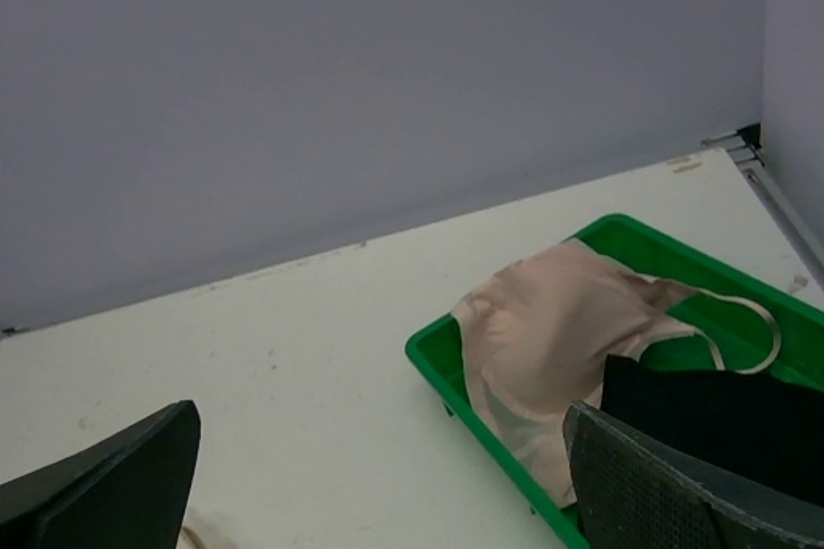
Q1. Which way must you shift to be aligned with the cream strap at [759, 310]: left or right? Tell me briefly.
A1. Looks like right.

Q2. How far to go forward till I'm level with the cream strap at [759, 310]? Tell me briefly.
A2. Roughly 220mm.

